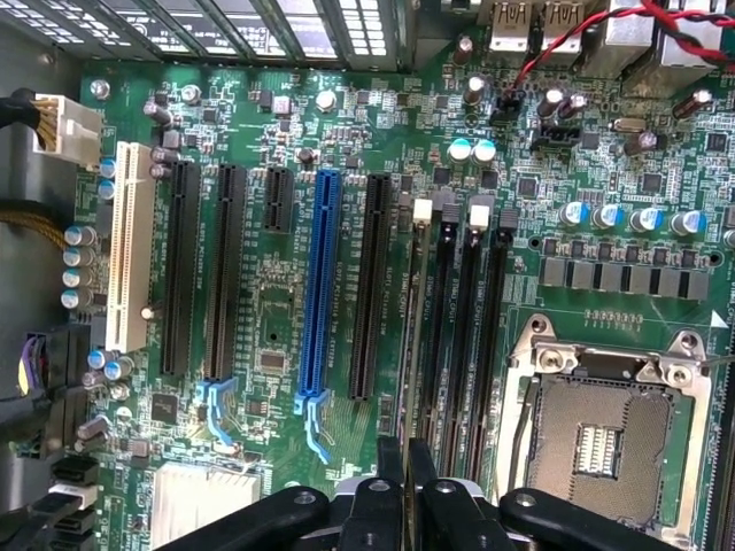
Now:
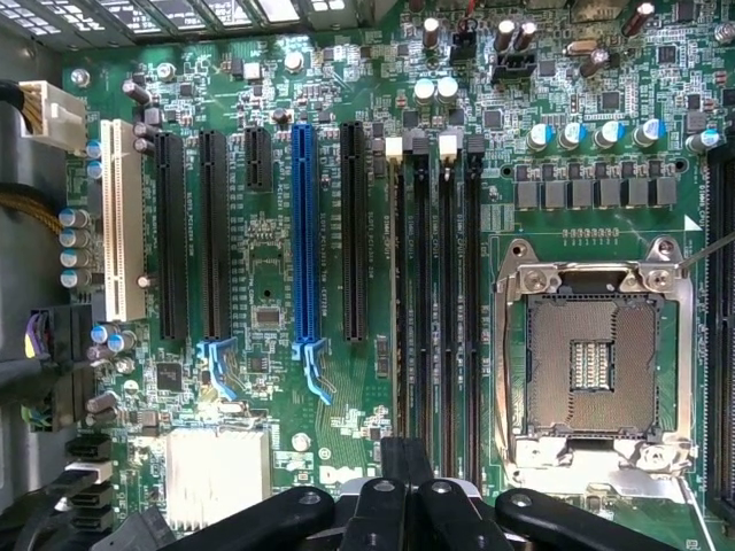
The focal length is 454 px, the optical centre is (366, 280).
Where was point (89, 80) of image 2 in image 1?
[108, 93]
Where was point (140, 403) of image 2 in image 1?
[132, 431]
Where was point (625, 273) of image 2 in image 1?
[644, 363]
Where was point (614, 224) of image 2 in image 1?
[639, 311]
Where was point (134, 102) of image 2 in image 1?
[155, 123]
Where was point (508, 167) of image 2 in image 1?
[537, 238]
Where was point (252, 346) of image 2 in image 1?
[252, 388]
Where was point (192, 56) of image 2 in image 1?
[219, 81]
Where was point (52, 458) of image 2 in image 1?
[36, 478]
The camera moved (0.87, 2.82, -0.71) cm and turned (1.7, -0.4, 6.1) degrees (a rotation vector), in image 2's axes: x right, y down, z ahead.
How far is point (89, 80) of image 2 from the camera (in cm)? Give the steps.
Match in image 1: (108, 93)
Lens distortion: small
With the camera's turn undone = (108, 93) rotated by (-1.7, 0.4, -6.1) degrees = (98, 137)
Shift in y = 137 − 80 = 57 px
Pixels from centre = 137 − 280 = -143 px
Depth = (focal length × move down − pixels from centre × move ahead) ÷ shift = (454 × 2.82 − (-143) × (-0.71)) ÷ 57 = (1280.28 − 101.53) ÷ 57 = 1178.75 ÷ 57 = 20.7 cm
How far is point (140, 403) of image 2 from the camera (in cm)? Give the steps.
Match in image 1: (132, 431)
Lens distortion: small
With the camera's turn undone = (132, 431) rotated by (-1.7, 0.4, -6.1) degrees = (152, 470)
Shift in y = 470 − 403 = 67 px
Pixels from centre = 470 − 280 = 190 px
Depth = (focal length × move down − pixels from centre × move ahead) ÷ shift = (454 × 2.82 − 190 × (-0.71)) ÷ 67 = (1280.28 − (-134.9)) ÷ 67 = 1415.18 ÷ 67 = 21.1 cm
